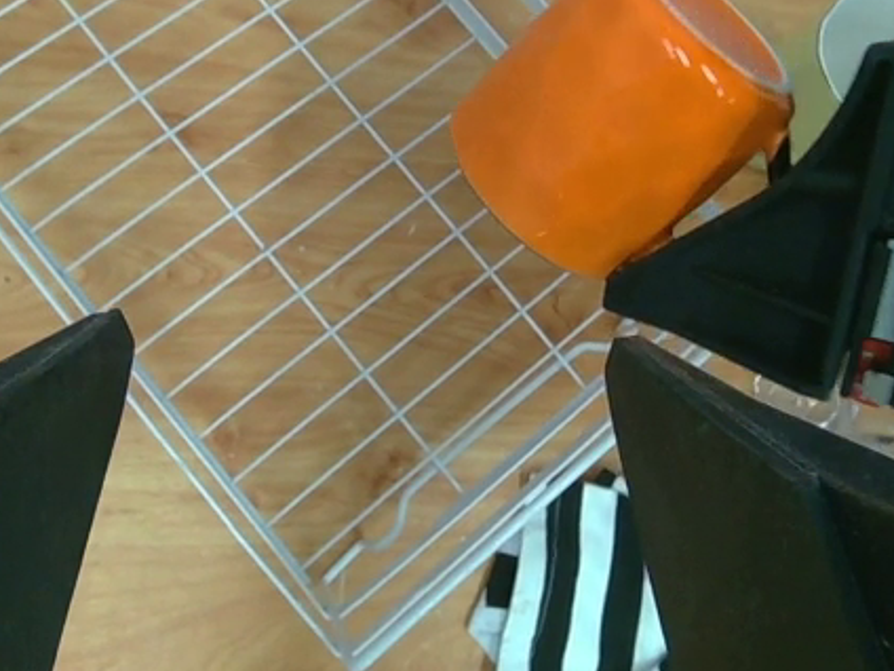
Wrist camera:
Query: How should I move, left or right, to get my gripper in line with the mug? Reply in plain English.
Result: Aligning the TCP with the mug requires a shift to the right.
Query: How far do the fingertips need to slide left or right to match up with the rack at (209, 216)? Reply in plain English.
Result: The left/right displacement of the rack relative to the tool tip is 95 millimeters to the left.
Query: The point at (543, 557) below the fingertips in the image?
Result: Yes.
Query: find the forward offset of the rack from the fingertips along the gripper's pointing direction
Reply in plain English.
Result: For the fingertips to be even with the rack, the arm must advance 228 millimeters.
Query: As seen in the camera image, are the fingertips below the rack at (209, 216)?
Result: Yes.
